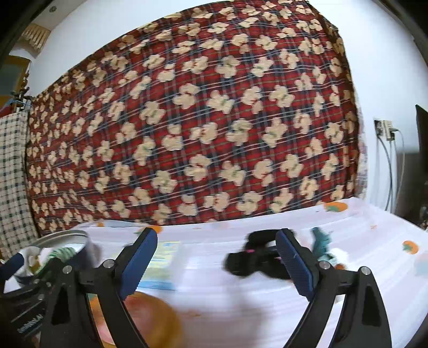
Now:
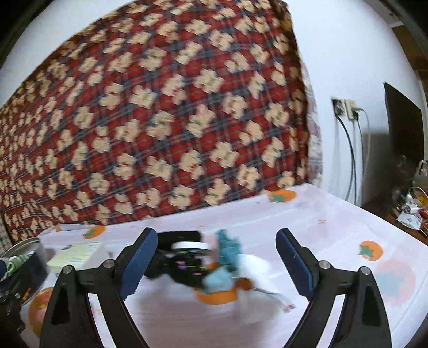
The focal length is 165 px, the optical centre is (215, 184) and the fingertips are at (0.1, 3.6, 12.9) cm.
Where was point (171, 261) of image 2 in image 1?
[270, 258]
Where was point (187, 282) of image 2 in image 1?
[284, 277]
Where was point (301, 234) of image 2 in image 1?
[359, 237]
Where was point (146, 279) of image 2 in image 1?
[236, 277]
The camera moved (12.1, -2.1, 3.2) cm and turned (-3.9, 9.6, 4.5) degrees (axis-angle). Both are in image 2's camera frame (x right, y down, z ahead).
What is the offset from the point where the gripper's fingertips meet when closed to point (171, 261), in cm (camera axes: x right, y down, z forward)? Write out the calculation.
Match in image 1: (270, 258)
Lens distortion: too large to triangulate
Depth ~ 22.0 cm
Right of the camera ~ -6.6 cm
Down from the camera ~ 11.5 cm
Offset = (right, down, depth) - fingertips = (-6.6, 11.5, 22.0) - (0.1, 3.6, 12.9) = (-6.7, 7.9, 9.1) cm
Would the fingertips close on that exact spot? no
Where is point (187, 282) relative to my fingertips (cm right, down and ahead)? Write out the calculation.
Match in image 1: (284, 277)
Lens distortion: too large to triangulate
Depth ~ 20.3 cm
Right of the camera ~ -4.1 cm
Down from the camera ~ 13.9 cm
Offset = (right, down, depth) - fingertips = (-4.1, 13.9, 20.3) - (0.1, 3.6, 12.9) = (-4.2, 10.3, 7.4) cm
Would the fingertips close on that exact spot? no
